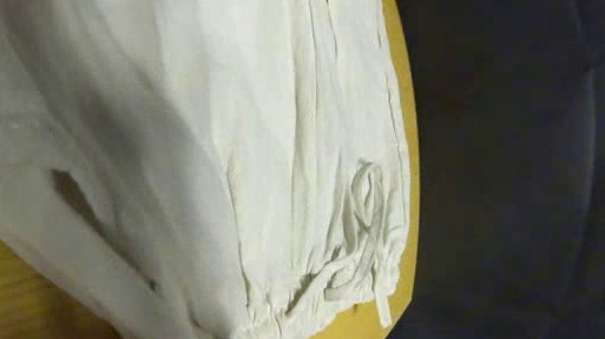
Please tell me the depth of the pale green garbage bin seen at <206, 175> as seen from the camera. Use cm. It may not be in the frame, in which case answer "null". null
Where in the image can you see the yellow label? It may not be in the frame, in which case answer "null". null
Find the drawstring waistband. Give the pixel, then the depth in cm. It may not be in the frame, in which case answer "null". <346, 257>, 21.8 centimetres
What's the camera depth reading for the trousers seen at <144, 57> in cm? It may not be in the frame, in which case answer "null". About 10.7 centimetres.
